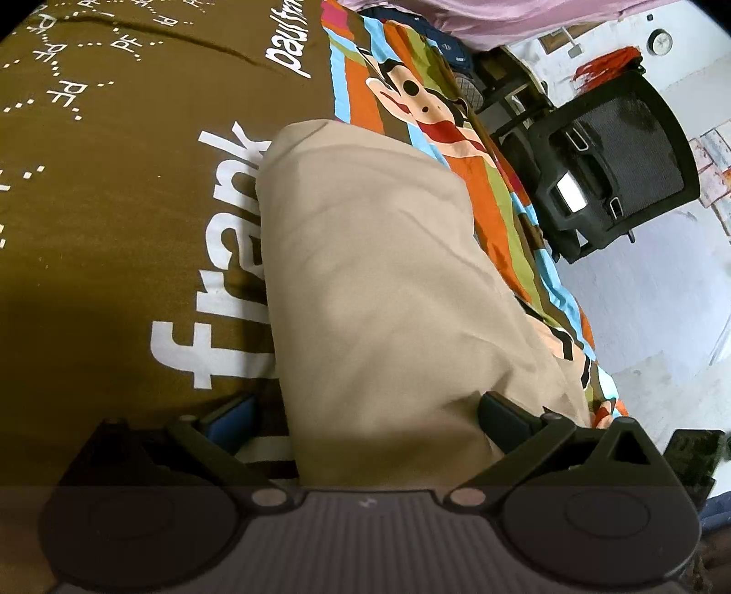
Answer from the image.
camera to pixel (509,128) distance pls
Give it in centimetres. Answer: 95.7
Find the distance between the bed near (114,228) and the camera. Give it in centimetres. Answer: 12.5
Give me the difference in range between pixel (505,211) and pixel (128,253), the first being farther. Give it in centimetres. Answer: 39.3
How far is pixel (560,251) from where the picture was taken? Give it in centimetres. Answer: 102.4
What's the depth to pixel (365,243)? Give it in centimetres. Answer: 14.9
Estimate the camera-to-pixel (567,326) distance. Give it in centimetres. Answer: 50.2
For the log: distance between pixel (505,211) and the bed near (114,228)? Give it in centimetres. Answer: 54.7
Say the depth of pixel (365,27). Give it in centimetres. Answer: 64.7
